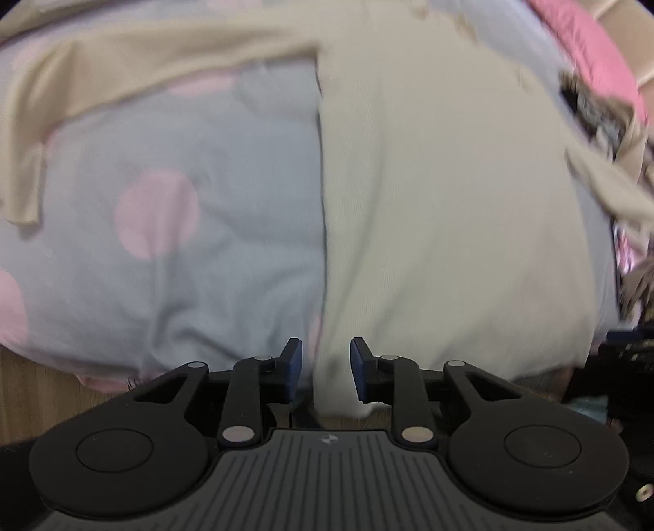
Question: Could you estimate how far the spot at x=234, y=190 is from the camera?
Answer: 21.0 cm

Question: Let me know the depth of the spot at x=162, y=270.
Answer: 18.3 cm

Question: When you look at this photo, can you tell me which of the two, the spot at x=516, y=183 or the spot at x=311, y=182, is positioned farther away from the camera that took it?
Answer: The spot at x=516, y=183

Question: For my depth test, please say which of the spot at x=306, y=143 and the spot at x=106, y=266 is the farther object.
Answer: The spot at x=306, y=143

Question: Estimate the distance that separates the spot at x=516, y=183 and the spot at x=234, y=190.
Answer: 29.7 cm

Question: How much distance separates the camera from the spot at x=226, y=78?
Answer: 22.7 cm

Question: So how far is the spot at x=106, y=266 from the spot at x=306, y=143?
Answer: 18.1 cm

